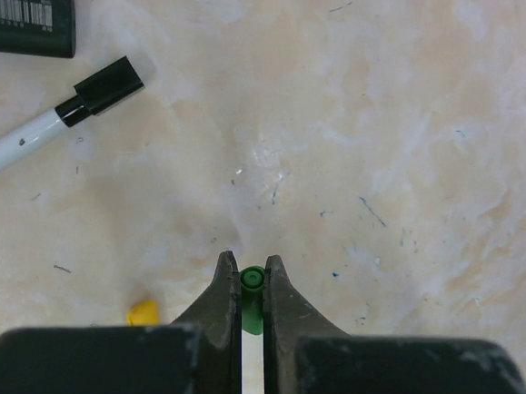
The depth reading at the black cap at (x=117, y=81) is 0.133 m.
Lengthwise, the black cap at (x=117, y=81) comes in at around 0.033 m.
